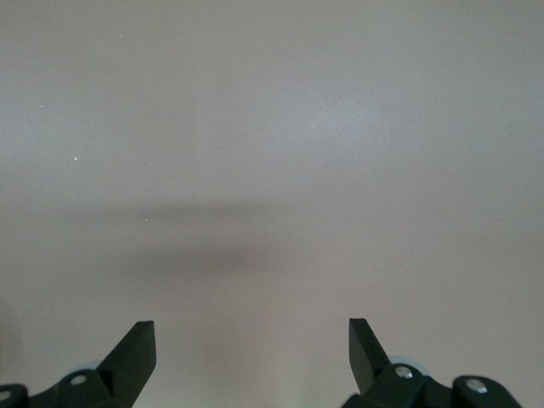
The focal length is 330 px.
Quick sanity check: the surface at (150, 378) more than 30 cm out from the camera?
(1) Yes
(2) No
1
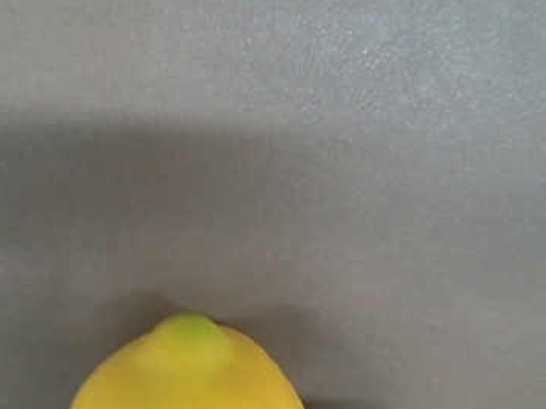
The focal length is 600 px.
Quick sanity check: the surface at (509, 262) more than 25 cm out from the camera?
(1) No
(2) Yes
1
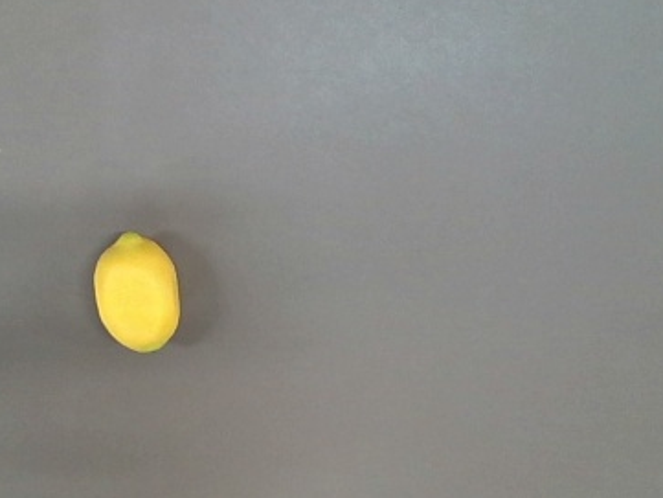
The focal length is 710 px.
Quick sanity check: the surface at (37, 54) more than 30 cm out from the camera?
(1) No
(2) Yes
2
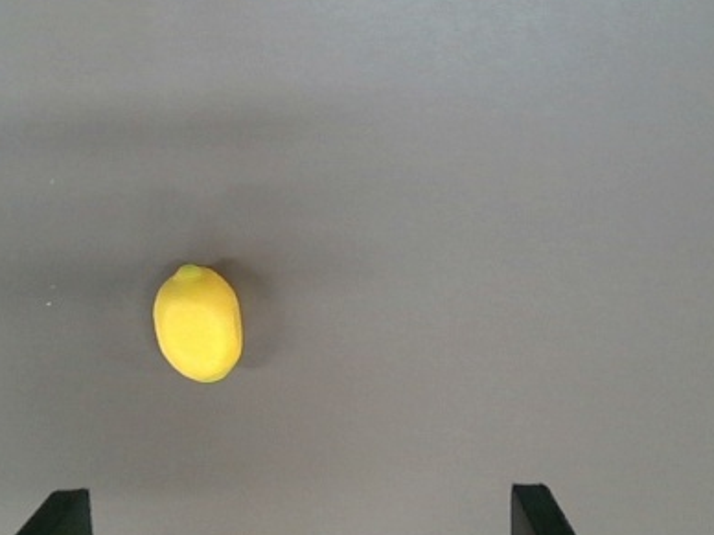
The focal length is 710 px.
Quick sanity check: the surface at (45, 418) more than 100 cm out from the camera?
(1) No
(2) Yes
1
